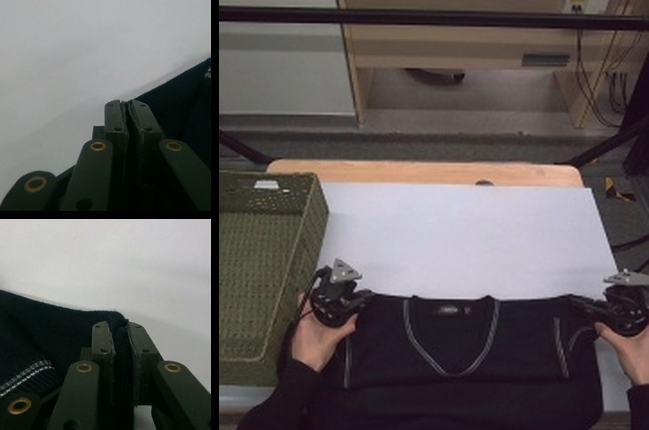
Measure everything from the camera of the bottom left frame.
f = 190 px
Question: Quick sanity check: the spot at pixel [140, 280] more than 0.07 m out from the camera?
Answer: Yes.

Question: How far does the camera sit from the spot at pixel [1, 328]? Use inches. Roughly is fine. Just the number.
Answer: 5

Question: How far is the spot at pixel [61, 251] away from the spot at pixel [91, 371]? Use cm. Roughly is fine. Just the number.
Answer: 16

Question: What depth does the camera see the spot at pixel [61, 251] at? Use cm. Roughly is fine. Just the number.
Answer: 20

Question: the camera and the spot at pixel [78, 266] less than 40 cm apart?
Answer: Yes.

